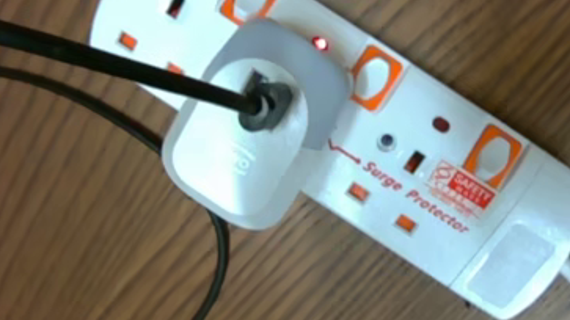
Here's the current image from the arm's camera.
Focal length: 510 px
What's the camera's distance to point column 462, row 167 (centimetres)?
18.7 cm from the camera.
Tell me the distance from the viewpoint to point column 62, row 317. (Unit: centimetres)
It's about 27.3 cm away.
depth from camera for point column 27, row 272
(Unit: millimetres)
Approximately 272 mm.
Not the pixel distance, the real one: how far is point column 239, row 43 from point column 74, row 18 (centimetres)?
About 10.9 cm.
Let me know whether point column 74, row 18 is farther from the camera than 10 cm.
Yes
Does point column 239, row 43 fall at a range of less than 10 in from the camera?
Yes
